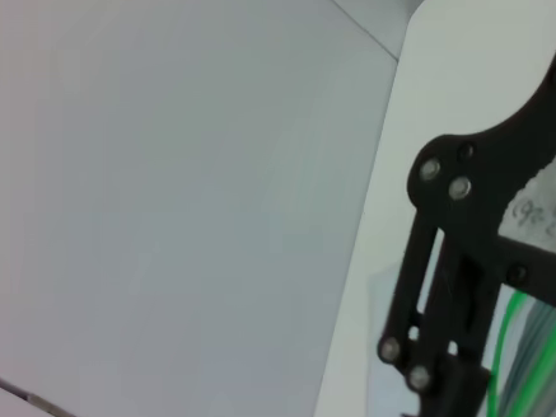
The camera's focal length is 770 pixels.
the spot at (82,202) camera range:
414 millimeters
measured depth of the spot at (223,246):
470 millimeters
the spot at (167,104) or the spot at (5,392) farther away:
the spot at (167,104)
